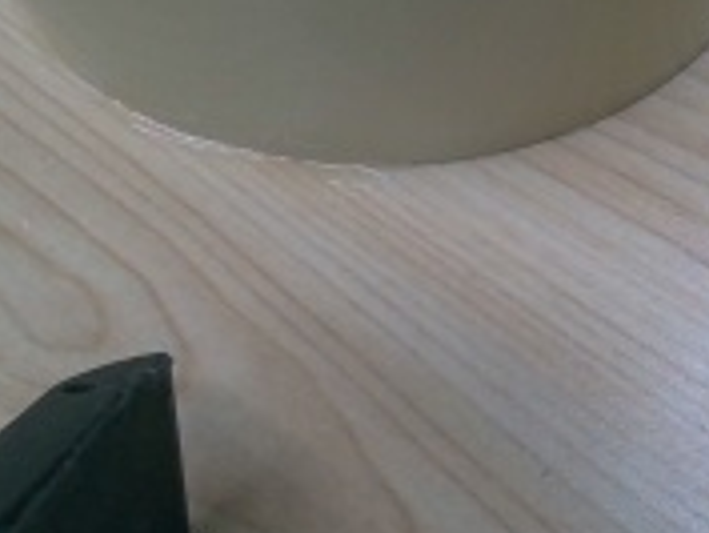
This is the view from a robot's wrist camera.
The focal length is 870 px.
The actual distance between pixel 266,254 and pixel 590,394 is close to 4.8 centimetres.
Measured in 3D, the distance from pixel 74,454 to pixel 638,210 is 8.3 centimetres.
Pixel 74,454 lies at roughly 6.8 centimetres from the camera.
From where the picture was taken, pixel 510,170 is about 12.6 centimetres away.
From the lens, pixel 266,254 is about 12.2 centimetres away.
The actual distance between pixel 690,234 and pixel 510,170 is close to 2.7 centimetres.
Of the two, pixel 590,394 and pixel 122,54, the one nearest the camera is pixel 590,394.
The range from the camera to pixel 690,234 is 11.7 centimetres.
